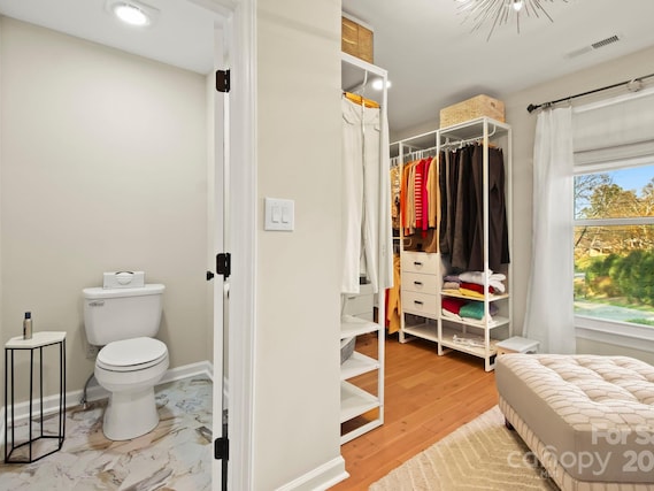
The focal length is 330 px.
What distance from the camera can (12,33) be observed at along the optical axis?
2.06 meters

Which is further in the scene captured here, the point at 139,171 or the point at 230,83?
the point at 139,171

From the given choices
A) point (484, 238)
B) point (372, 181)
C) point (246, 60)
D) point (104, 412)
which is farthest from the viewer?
point (484, 238)

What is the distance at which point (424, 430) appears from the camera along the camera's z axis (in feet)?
6.23

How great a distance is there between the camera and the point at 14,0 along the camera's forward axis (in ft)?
6.20

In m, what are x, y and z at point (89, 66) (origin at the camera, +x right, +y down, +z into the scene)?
(-1.59, -1.20, 2.29)

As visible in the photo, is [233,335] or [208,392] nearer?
[233,335]

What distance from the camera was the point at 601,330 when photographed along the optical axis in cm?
253

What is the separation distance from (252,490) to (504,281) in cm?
267

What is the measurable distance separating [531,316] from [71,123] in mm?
3782

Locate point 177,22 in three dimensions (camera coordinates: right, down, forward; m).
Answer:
(-0.91, -1.36, 2.05)

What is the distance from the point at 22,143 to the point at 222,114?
5.21 ft

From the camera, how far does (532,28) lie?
204cm

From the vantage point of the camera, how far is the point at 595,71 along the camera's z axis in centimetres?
248

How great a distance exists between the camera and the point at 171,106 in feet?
8.53

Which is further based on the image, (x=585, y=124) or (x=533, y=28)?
(x=585, y=124)

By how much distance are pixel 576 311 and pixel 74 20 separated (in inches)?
165

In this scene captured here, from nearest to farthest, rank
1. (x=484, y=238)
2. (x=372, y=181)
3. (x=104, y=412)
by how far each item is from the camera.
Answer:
(x=372, y=181) → (x=104, y=412) → (x=484, y=238)

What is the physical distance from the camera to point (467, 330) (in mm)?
3333

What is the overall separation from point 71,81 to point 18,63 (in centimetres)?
25

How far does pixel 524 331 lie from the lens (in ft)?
9.35

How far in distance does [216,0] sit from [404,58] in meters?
1.68

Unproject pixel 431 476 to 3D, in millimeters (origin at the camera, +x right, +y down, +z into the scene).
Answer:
(489, 1074, 1509)
